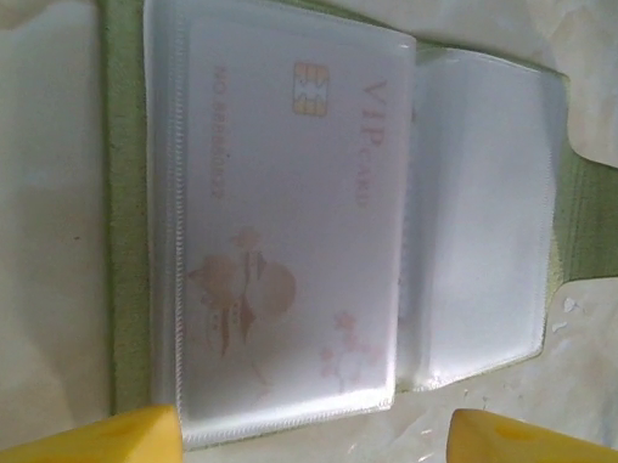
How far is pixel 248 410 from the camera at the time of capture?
0.356 ft

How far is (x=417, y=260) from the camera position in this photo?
134mm

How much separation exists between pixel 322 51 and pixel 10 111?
65 mm

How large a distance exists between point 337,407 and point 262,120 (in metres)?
0.073

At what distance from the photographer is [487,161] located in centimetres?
14.7

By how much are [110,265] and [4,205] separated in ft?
0.073

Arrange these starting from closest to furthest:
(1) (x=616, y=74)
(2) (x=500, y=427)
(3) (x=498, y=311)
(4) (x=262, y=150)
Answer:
1. (2) (x=500, y=427)
2. (4) (x=262, y=150)
3. (3) (x=498, y=311)
4. (1) (x=616, y=74)

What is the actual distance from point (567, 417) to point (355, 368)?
0.457 feet

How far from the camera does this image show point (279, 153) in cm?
10.7

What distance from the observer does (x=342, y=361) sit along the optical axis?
120 mm

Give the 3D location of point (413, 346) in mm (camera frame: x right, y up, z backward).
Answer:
(30, -34, -137)

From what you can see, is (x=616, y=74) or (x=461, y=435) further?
(x=616, y=74)

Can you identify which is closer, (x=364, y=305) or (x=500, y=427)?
(x=500, y=427)

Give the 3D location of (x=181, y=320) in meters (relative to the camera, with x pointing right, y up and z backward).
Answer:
(-0.027, -0.019, -0.100)

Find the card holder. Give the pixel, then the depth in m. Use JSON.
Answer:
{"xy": [478, 227], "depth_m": 0.148}

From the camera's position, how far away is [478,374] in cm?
16.7

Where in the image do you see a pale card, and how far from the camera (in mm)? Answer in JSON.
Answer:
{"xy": [282, 216], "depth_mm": 109}

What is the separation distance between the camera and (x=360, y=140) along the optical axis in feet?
0.383

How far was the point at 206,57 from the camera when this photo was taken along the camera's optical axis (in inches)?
3.87
